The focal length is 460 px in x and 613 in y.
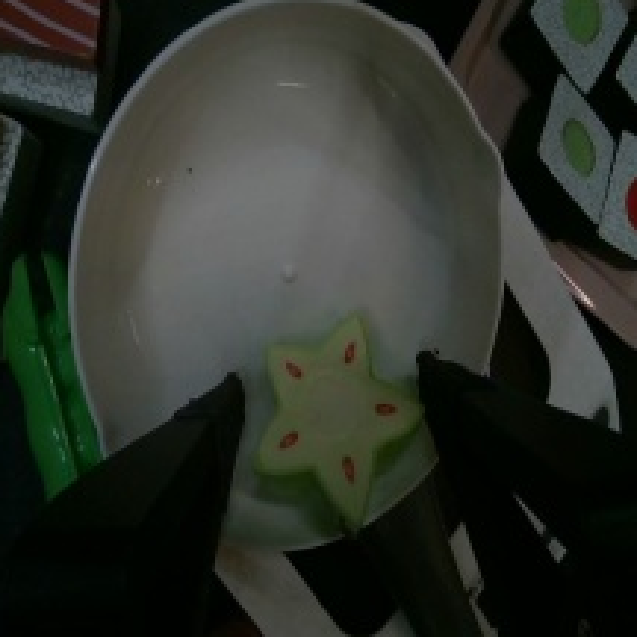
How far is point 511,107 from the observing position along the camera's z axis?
0.661 feet

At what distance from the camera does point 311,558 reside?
16.9 centimetres

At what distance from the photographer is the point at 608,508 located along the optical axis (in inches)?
2.83

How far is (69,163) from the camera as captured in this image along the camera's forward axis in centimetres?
17.0

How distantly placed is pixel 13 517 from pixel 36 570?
0.123 meters

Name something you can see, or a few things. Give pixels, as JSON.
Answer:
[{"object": "starfruit", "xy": [337, 429]}, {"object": "pink tray", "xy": [502, 48]}, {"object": "white bowl", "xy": [269, 199]}]

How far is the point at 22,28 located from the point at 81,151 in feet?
0.120

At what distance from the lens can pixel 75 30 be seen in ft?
0.473

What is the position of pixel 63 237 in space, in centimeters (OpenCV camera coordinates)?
(-9.5, -2.3, 17.1)

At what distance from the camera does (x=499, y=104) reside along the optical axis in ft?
0.658

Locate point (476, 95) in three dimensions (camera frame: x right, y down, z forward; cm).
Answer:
(6.8, -7.3, 19.9)

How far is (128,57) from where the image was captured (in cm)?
17.1

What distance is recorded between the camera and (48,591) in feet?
0.227

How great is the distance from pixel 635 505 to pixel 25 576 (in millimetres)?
94
